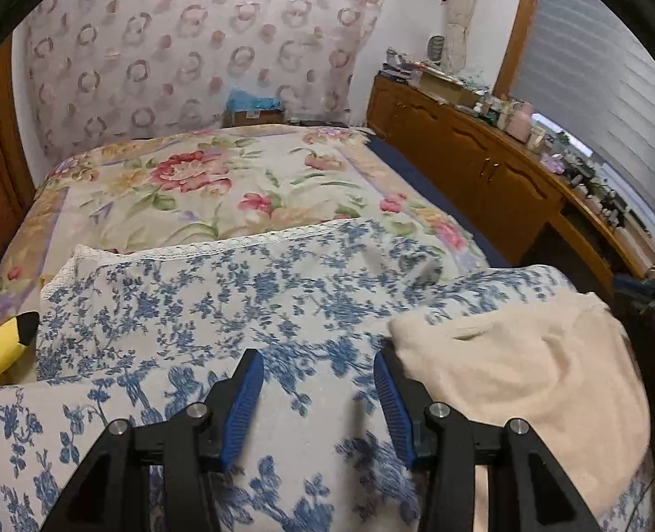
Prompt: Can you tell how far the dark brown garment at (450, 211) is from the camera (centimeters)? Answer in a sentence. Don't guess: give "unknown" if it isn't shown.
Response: unknown

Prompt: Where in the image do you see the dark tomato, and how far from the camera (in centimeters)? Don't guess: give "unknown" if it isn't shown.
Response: unknown

